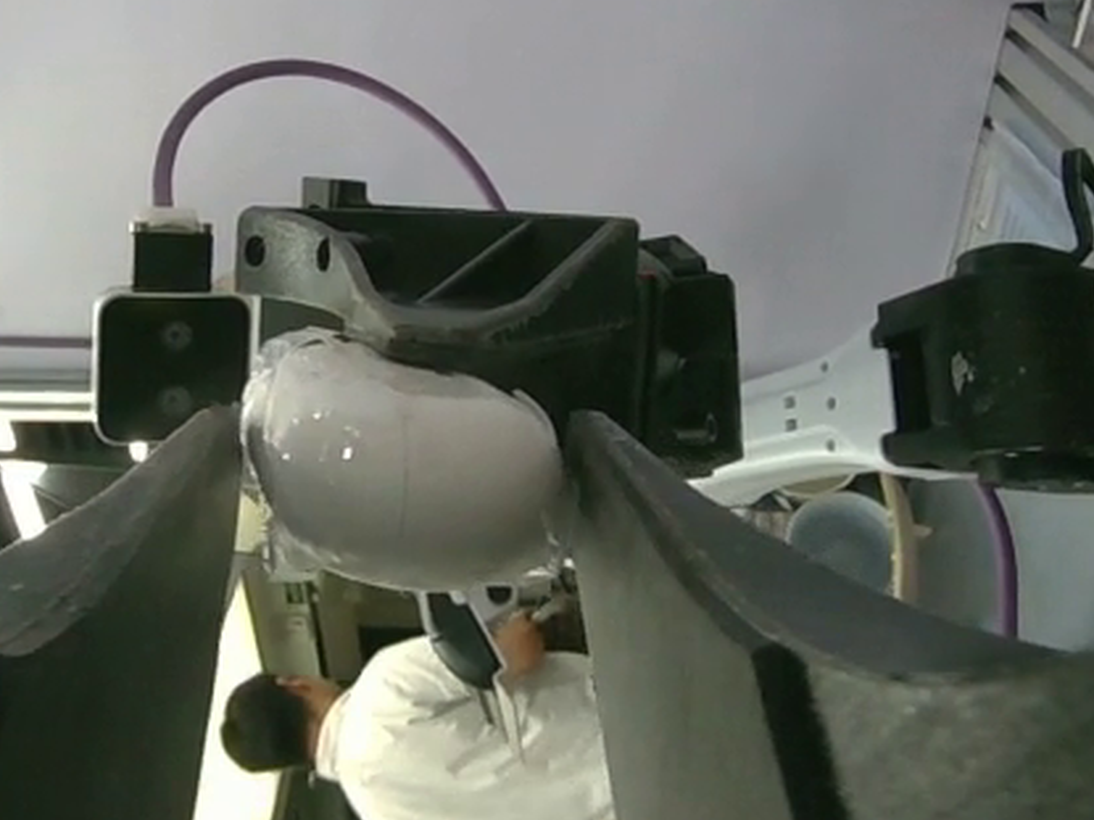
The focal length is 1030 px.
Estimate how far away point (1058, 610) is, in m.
0.571
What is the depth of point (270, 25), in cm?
67.4
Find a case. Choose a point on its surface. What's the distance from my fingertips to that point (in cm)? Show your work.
Where the fingertips would meet: pixel (406, 420), depth ≈ 14.9 cm
Case: pixel (399, 473), depth ≈ 12.6 cm
Ahead = object depth - fingertip depth = 12.6 - 14.9 = -2.3 cm
Right of the fingertips ≈ -0.1 cm
Down from the fingertips ≈ 0.3 cm
Distance = √(ahead² + right² + down²) = √((-2.3)² + (-0.1)² + 0.3²) = 2.3 cm
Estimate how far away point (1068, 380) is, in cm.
35.3
